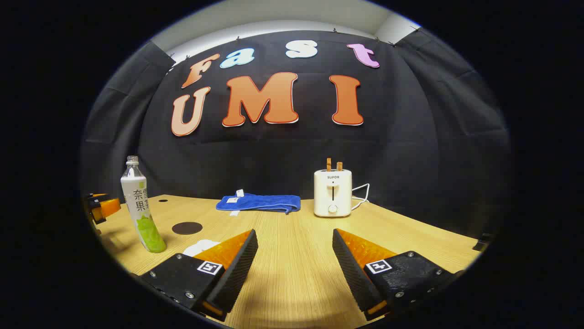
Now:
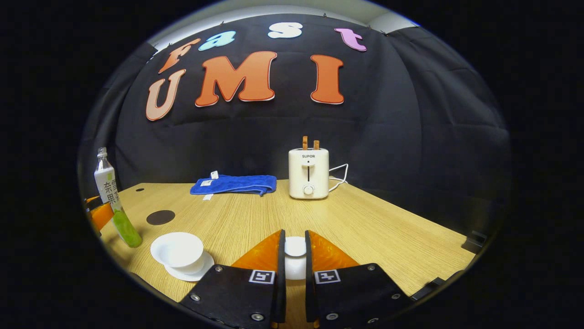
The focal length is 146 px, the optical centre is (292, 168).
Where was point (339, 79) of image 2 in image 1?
[357, 99]
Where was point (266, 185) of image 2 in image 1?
[291, 204]
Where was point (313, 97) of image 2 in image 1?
[334, 119]
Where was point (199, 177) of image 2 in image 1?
[224, 194]
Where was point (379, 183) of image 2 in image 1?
[398, 200]
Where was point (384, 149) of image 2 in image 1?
[402, 166]
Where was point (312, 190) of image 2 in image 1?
[336, 209]
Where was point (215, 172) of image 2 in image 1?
[241, 191]
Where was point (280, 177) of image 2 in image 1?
[304, 197]
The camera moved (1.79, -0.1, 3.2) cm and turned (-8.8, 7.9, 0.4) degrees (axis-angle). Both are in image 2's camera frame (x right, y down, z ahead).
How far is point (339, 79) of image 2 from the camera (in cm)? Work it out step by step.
Same point in image 1: (357, 99)
Lens distortion: too large to triangulate
Depth ≈ 58.2 cm
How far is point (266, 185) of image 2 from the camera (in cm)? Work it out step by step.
Same point in image 1: (291, 204)
Lens distortion: too large to triangulate
Depth ≈ 53.7 cm
